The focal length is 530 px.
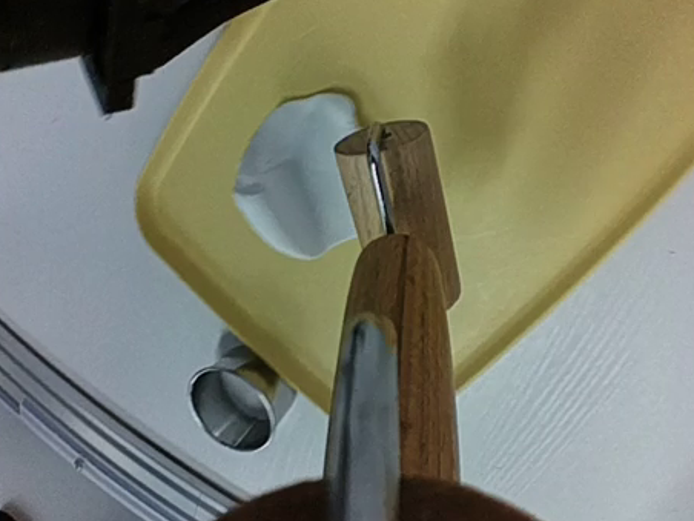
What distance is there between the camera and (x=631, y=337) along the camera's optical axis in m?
0.244

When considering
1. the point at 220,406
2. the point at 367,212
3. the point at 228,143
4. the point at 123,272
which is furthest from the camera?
the point at 123,272

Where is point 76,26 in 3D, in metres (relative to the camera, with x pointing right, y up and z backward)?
(-0.109, 0.092, -0.179)

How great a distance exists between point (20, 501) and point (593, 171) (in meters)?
0.692

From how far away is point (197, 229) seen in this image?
0.315 meters

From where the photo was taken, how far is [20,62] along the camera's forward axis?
0.578ft

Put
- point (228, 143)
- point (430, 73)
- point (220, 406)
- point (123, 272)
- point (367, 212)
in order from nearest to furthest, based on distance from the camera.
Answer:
point (367, 212) < point (430, 73) < point (228, 143) < point (220, 406) < point (123, 272)

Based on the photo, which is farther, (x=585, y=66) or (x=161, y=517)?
(x=161, y=517)

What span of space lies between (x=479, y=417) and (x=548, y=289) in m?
0.088

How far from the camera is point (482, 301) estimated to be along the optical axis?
26.5 cm

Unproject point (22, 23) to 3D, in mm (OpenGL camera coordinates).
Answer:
(-125, 88, -162)

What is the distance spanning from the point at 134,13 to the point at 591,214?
0.216 m

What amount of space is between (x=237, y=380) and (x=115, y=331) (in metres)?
0.116

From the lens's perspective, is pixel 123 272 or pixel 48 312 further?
pixel 48 312

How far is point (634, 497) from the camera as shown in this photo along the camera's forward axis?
0.883 ft

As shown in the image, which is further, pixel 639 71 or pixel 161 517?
pixel 161 517

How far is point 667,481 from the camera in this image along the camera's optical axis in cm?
25.9

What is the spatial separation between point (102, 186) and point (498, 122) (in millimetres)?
261

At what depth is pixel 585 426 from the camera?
0.877ft

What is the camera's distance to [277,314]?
312 millimetres

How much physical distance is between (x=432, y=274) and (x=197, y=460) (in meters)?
0.342

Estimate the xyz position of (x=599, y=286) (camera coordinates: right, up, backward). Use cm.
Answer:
(12.5, -1.3, -24.3)

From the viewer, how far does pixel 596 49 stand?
0.687ft
